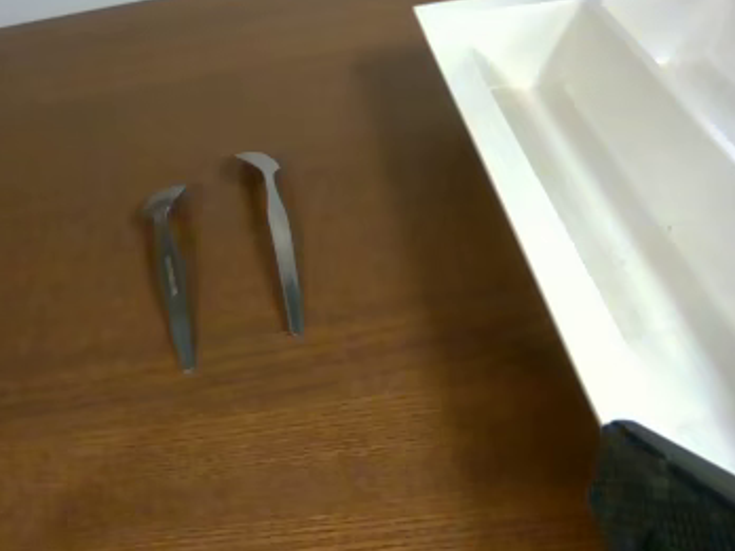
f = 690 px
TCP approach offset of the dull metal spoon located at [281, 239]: 8.9 inches
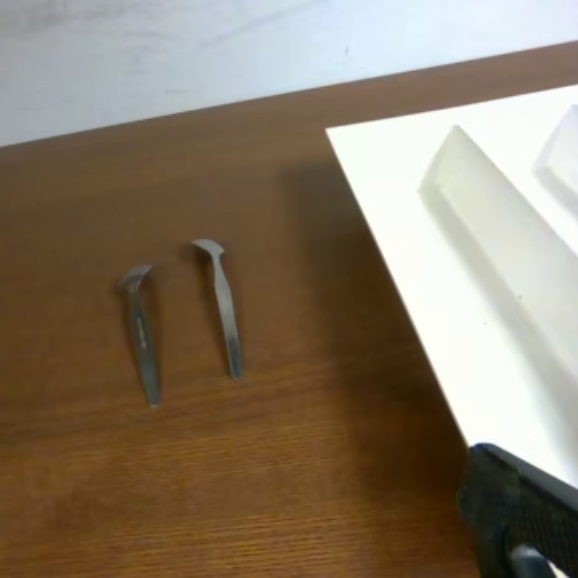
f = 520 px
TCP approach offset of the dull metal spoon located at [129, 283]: 10.5 inches
